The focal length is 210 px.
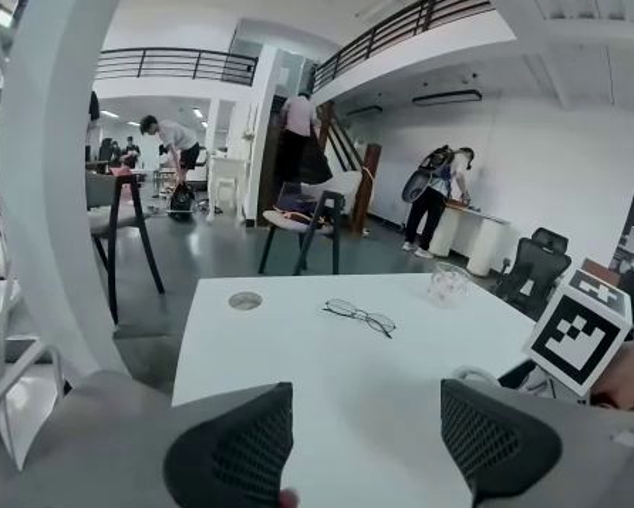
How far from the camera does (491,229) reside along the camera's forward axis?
6.531ft

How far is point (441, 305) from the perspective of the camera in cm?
42.9

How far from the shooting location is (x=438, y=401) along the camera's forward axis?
7.99 inches

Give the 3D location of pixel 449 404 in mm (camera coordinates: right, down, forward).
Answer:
(53, 63, 65)

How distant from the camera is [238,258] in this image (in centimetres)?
173.5

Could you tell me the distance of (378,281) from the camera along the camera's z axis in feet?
1.737

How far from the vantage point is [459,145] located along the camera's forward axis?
2697mm

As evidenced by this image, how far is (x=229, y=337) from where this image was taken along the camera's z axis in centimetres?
29.4

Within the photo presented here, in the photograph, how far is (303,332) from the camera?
1.057ft

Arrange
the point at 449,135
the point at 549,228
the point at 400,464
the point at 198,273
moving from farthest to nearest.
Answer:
the point at 449,135 → the point at 549,228 → the point at 198,273 → the point at 400,464

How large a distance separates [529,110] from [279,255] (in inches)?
140.08

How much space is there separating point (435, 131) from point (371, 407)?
4.158 m

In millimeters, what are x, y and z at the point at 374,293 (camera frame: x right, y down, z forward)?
(128, 89, 463)

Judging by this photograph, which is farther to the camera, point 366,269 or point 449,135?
point 449,135

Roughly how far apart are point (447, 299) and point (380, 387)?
0.976ft

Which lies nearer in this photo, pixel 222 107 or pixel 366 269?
pixel 366 269

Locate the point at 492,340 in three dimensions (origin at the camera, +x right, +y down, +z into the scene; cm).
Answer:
(35.1, 17.4, 31.9)

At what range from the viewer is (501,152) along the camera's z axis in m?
2.116

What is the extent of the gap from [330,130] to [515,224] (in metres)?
3.767

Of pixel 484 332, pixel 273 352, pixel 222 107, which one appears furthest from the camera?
pixel 222 107

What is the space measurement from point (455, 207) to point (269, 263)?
93.53 inches

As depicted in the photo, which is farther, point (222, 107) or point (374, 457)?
point (222, 107)

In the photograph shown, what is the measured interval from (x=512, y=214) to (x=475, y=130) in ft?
4.697
